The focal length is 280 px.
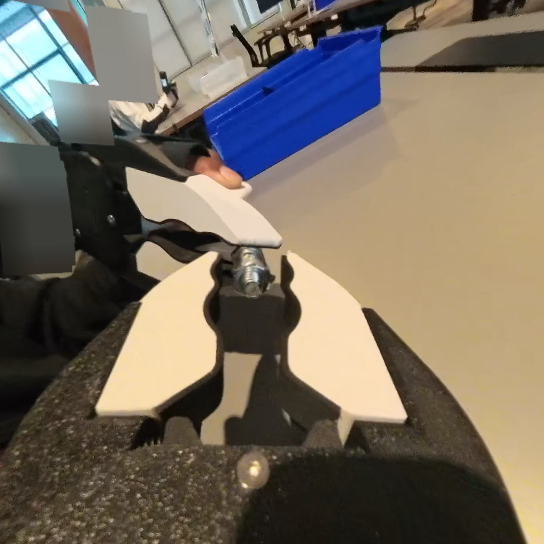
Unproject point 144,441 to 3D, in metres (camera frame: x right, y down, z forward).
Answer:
(-0.029, 0.038, 0.060)

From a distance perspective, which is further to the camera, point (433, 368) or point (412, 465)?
point (433, 368)

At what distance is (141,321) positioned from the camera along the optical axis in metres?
0.081

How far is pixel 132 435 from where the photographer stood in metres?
0.055

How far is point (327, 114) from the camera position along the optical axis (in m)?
0.476

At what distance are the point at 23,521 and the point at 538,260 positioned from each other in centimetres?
28.0

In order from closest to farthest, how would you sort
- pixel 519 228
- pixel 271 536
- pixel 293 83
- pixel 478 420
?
1. pixel 271 536
2. pixel 478 420
3. pixel 519 228
4. pixel 293 83

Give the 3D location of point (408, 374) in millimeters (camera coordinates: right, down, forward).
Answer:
(33, 25, 73)

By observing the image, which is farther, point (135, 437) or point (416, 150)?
point (416, 150)

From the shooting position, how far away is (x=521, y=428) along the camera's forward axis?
0.151 metres

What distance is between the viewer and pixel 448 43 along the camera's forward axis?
56.0 centimetres

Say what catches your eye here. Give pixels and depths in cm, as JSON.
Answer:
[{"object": "beige table", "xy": [441, 192], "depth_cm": 29.0}, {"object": "blue bin", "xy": [296, 109], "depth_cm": 45.2}, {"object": "silver bolt", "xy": [251, 287], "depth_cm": 12.1}, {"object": "silver nut", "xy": [251, 264], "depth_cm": 12.5}]

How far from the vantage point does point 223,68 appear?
1720mm

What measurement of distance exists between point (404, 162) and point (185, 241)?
293mm

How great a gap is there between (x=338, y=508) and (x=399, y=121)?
0.490m

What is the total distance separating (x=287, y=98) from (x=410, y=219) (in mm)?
289

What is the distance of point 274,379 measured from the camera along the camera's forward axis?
217mm

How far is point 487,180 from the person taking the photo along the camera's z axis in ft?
0.911
